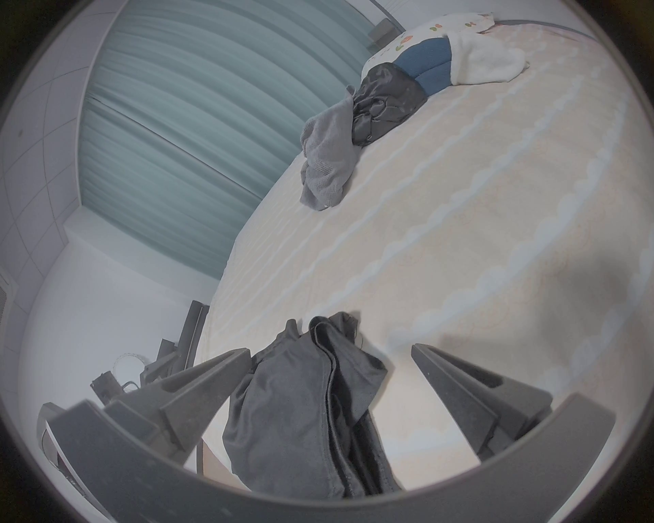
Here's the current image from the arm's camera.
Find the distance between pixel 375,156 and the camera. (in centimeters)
28.0 cm
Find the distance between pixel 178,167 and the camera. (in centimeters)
120.9 cm
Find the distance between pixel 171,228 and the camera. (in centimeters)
167.1 cm
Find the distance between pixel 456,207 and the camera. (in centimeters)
13.3 cm
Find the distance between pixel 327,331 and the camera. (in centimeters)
16.9 cm
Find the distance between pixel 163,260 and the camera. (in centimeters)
191.7 cm
